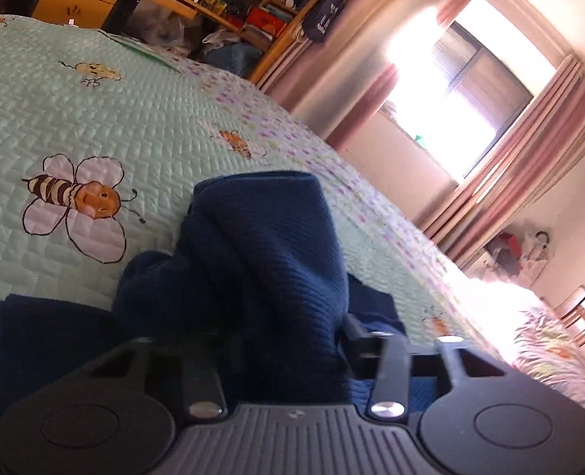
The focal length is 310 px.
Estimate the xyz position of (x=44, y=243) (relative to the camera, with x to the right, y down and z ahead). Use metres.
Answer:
(-0.175, 0.003, 0.167)

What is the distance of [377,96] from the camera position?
2.03m

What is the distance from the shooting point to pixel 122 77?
0.47m

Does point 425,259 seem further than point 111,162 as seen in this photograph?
Yes

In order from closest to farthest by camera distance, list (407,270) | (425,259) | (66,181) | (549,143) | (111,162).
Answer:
(66,181) → (111,162) → (407,270) → (425,259) → (549,143)

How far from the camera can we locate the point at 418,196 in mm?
2248

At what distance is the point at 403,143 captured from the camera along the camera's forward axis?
7.143 ft

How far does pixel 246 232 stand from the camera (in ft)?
0.42

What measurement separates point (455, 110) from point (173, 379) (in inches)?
120.61

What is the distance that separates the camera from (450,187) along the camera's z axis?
2168mm

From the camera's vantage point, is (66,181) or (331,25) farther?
(331,25)

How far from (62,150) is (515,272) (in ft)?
8.09

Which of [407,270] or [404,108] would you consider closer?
[407,270]

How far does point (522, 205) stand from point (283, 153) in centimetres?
207.6

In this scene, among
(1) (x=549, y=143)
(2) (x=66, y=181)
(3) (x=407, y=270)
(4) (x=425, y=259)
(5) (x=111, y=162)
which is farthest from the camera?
(1) (x=549, y=143)

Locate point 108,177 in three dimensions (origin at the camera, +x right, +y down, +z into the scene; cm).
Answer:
(-18.2, -6.0, 26.5)

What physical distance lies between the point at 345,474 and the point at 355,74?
2.36 meters

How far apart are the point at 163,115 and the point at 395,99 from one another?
2184mm

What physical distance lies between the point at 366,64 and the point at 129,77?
195.0cm

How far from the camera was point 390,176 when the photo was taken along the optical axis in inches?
88.69

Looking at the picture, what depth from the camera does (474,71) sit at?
7.682 feet

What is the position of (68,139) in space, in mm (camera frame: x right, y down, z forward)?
(-241, -107, 257)

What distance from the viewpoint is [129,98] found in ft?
1.39
